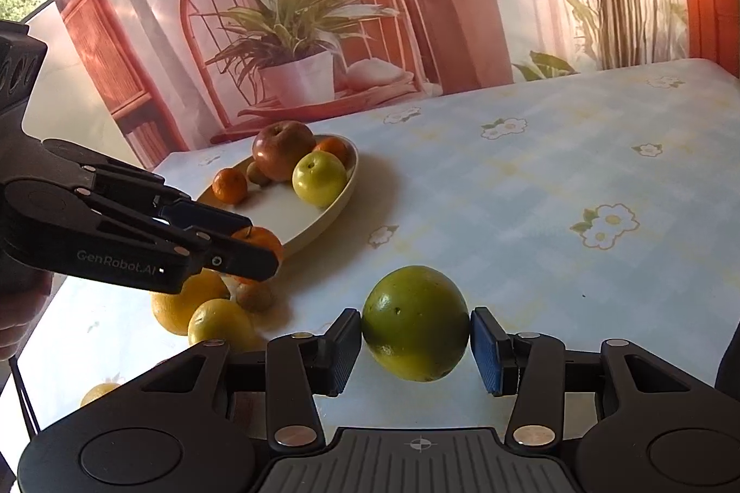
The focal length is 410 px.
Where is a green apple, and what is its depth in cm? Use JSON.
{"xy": [321, 174], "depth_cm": 32.6}
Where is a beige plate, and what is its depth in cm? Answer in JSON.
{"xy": [272, 206], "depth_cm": 37.8}
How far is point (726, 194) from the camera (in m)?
0.227
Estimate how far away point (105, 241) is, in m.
0.114
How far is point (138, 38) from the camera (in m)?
0.576
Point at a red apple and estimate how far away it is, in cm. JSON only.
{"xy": [282, 142], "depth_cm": 36.7}
